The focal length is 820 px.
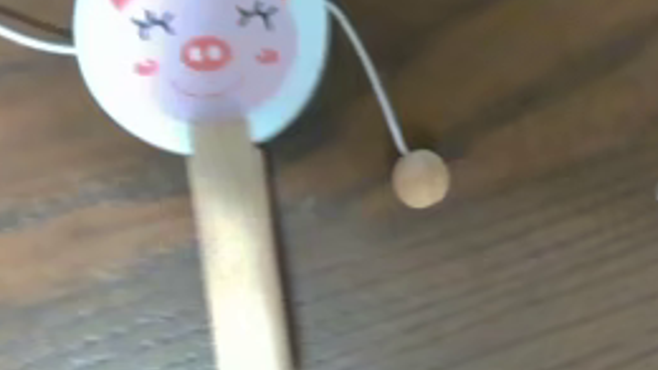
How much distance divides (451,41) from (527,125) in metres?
0.024

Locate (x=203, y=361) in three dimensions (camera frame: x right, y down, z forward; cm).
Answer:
(-2.7, 3.8, 17.3)

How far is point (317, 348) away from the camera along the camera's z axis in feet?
0.573

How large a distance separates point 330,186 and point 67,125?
0.056 m

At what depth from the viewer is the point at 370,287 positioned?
0.574 ft

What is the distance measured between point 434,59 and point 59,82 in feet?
0.257

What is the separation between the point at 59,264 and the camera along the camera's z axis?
17.2 cm

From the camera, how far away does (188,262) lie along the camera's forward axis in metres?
0.173

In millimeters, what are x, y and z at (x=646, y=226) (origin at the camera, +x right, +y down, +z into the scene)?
(68, 9, 178)

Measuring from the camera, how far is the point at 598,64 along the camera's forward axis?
0.580 ft

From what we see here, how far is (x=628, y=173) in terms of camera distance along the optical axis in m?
0.178

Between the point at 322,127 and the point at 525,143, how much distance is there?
0.043 m

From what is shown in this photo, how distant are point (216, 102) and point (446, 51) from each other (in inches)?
1.97

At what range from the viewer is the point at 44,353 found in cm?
17.2

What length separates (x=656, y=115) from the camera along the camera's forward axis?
178 millimetres

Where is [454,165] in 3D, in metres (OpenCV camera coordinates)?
(0.026, -0.004, 0.176)

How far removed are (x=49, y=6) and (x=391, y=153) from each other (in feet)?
0.254

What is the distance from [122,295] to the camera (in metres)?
0.172
